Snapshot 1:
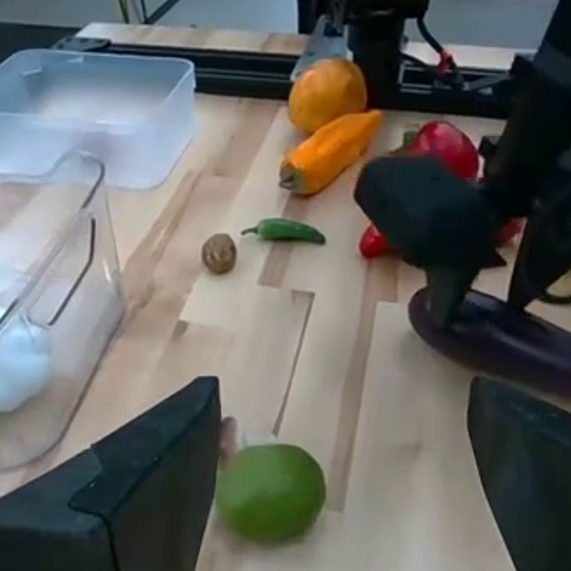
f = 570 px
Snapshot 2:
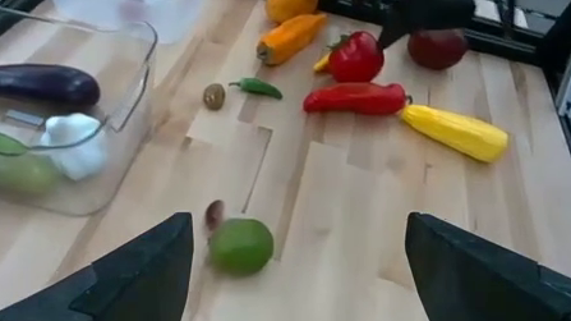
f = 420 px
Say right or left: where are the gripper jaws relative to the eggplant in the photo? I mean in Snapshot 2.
Right.
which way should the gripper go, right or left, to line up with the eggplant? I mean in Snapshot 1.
Right.
